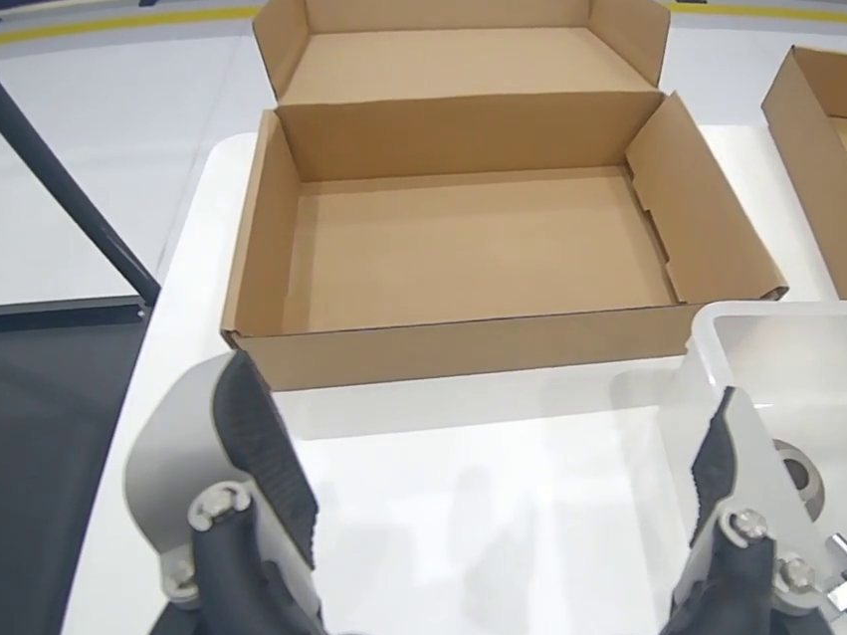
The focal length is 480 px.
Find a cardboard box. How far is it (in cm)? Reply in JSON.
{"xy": [579, 244], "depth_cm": 38.0}
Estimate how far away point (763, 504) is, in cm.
8.9
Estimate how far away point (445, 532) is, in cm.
27.1
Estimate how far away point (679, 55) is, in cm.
151.8
